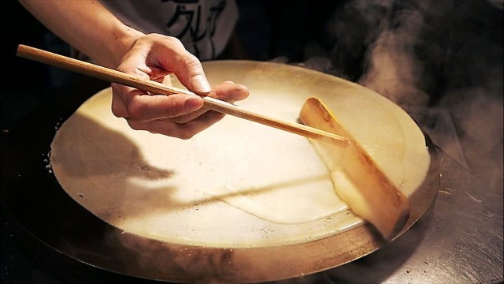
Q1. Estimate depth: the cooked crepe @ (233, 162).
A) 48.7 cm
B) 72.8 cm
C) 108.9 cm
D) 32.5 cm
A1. B) 72.8 cm

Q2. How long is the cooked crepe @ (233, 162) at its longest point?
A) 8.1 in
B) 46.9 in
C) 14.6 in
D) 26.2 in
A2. C) 14.6 in

